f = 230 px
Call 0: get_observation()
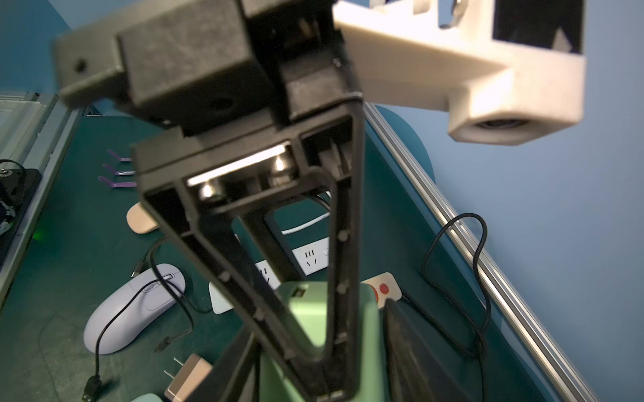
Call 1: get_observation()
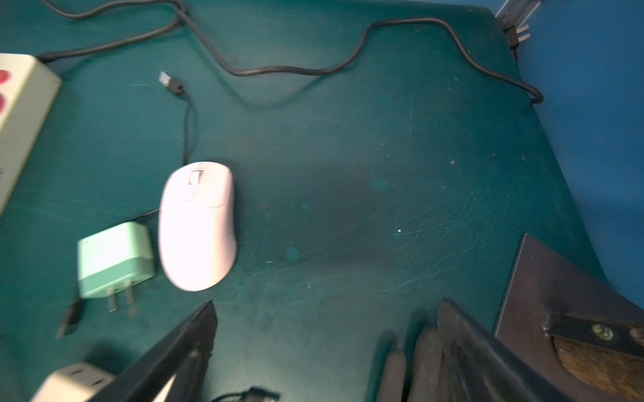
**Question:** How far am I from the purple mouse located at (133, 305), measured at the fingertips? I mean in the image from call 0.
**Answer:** 0.322m

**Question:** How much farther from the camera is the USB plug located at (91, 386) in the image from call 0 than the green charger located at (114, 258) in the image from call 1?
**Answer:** 0.060m

